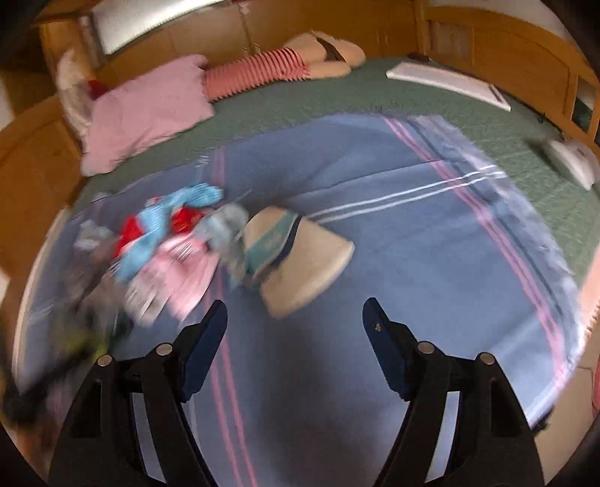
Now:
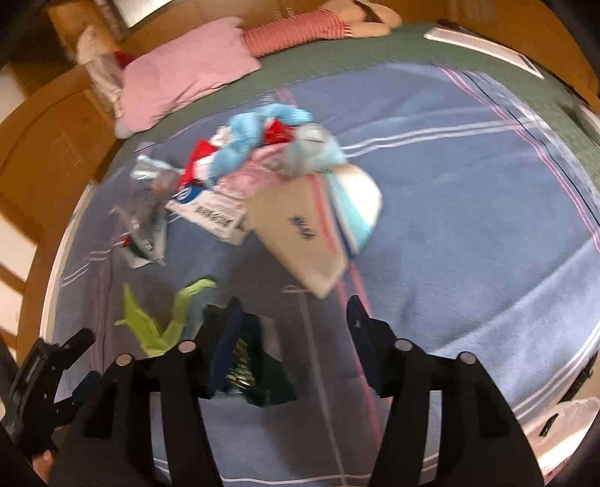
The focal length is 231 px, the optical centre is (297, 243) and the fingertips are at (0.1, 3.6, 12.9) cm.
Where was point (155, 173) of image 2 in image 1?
[96, 242]
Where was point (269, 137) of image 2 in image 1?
[177, 227]
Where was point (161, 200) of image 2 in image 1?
[100, 269]
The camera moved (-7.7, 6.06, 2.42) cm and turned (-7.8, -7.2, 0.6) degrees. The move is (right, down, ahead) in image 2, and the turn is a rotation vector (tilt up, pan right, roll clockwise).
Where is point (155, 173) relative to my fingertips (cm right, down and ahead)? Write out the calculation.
In image 1: (96, 242)
Lens distortion: too large to triangulate
Depth by eye ≈ 26.0 cm
Right of the camera ≈ -19.2 cm
Down from the camera ≈ -9.5 cm
Offset = (right, down, depth) − fingertips = (-19.2, -9.5, 26.0) − (0.1, 3.6, 12.9) = (-19.3, -13.1, 13.1) cm
Between the fingers? no
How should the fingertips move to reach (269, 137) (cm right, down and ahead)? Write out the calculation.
In image 1: (177, 227)
Lens distortion: too large to triangulate
Depth by eye ≈ 21.7 cm
Right of the camera ≈ -2.8 cm
Down from the camera ≈ -10.8 cm
Offset = (right, down, depth) − fingertips = (-2.8, -10.8, 21.7) − (0.1, 3.6, 12.9) = (-2.9, -14.4, 8.8) cm
Between the fingers? no
